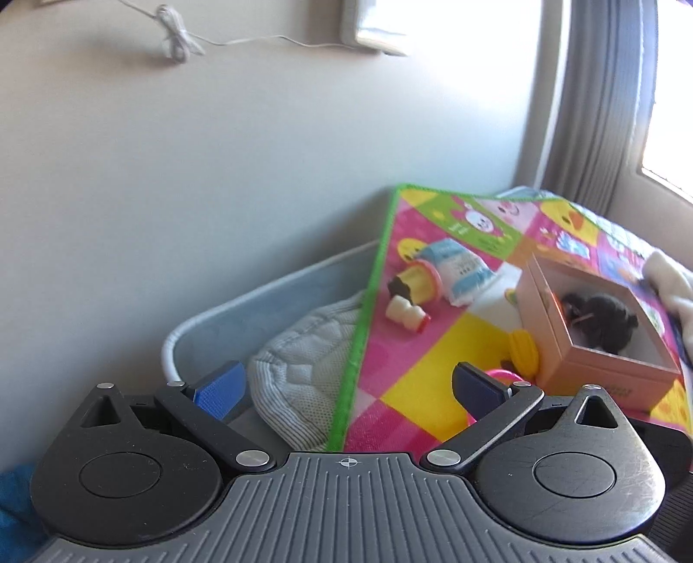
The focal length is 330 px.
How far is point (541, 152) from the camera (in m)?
1.135
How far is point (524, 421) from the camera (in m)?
0.075
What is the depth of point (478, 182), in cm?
92.2
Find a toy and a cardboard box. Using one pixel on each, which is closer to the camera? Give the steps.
Toy: pixel (400, 311), depth ≈ 32.3 cm
Cardboard box: pixel (554, 278), depth ≈ 39.8 cm
Compare the depths: 32.3 < 39.8
Answer: toy
